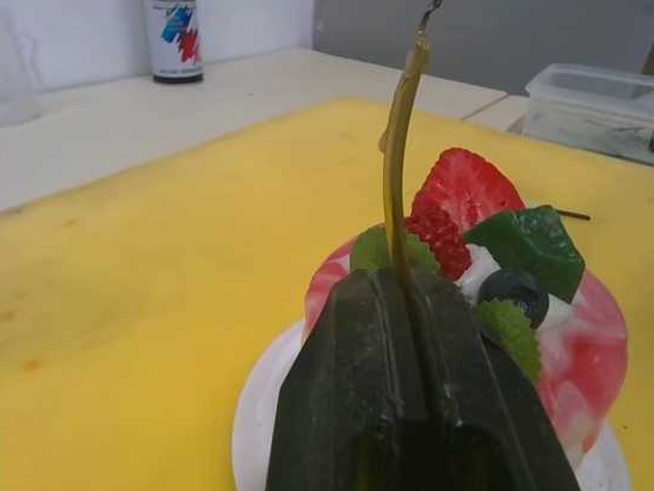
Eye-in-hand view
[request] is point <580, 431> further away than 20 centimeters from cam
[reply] no
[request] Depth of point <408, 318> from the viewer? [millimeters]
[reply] roughly 73 millimeters
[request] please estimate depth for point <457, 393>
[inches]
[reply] roughly 2.3 inches
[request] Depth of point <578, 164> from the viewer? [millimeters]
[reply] roughly 378 millimeters
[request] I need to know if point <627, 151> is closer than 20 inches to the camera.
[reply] yes
